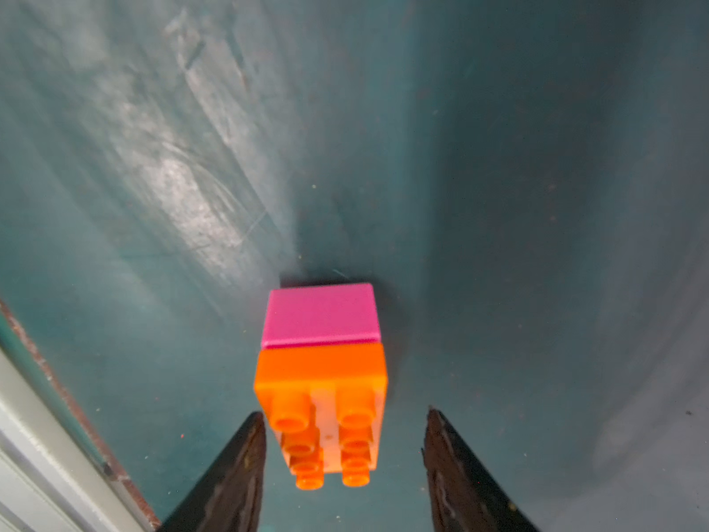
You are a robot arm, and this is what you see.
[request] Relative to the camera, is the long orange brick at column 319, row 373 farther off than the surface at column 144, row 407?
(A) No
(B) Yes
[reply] A
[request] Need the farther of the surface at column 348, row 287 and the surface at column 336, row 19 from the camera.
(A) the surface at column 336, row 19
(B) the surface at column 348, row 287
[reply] B
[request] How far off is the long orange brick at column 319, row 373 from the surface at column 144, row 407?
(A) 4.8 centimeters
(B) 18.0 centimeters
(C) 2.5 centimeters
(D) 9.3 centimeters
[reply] D
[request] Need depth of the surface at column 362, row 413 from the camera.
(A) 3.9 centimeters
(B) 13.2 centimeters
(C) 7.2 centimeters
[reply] C
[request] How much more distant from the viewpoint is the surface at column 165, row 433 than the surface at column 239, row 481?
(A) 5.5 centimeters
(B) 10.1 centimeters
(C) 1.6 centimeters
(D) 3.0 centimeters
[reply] A
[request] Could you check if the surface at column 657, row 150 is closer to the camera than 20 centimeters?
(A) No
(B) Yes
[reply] B
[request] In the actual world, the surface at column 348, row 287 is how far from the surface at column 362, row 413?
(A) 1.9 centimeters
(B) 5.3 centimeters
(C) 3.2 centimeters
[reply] C
